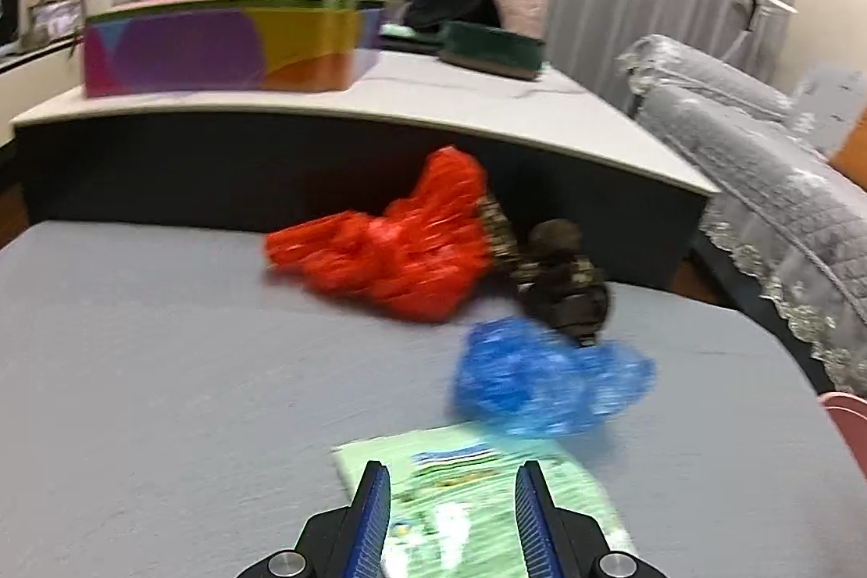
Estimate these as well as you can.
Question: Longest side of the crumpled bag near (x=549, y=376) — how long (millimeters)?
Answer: Maybe 84 millimeters.

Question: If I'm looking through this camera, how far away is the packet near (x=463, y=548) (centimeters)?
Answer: 17.3 centimeters, roughly.

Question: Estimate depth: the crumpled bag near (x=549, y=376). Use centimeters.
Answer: That's 23.1 centimeters.

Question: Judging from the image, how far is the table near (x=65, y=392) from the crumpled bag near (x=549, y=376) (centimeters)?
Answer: Roughly 25.7 centimeters.

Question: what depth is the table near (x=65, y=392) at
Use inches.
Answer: 7.6 inches from the camera.

